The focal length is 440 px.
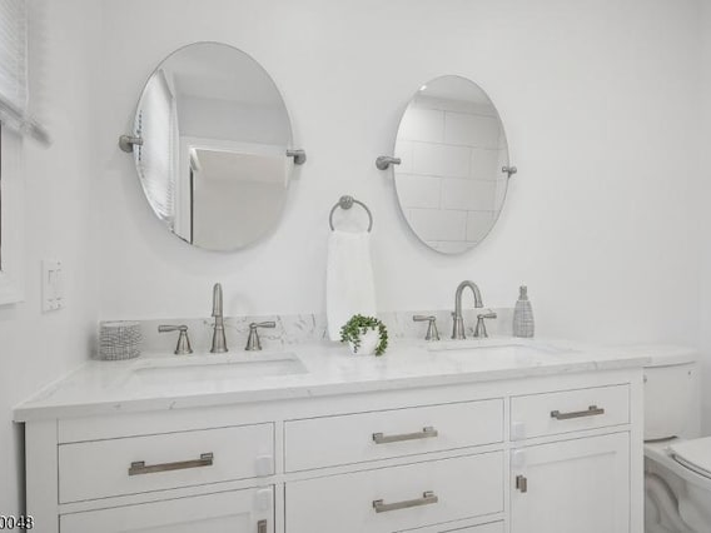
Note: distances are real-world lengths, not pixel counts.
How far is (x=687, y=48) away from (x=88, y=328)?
3007 mm

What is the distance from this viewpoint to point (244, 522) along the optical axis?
40.9 inches

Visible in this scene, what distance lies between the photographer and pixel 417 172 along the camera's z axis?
1.76m

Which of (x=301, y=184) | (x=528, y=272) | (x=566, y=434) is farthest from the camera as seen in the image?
(x=528, y=272)

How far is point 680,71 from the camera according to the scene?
2210 mm

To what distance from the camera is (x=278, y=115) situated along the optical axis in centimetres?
159

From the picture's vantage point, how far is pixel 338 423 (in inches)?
43.1

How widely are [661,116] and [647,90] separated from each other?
0.50 feet

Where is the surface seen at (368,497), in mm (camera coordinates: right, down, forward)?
(34, 591, 1115)

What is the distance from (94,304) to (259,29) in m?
1.11

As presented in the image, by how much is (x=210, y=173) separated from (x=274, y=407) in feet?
2.84

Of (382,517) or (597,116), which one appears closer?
(382,517)

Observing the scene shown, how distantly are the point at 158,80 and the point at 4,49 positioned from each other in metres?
0.66

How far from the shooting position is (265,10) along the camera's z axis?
5.22 ft

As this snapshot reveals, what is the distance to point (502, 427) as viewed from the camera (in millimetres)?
1252

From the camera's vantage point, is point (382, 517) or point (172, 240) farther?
point (172, 240)

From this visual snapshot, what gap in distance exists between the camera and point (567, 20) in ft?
6.54

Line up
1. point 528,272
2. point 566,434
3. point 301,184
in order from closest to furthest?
1. point 566,434
2. point 301,184
3. point 528,272

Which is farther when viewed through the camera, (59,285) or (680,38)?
(680,38)

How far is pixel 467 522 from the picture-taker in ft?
3.97

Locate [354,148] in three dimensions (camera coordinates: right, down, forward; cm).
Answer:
(0, -46, 170)

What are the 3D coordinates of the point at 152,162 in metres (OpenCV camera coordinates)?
(-0.68, -0.35, 1.47)

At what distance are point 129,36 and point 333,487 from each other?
1.54 metres
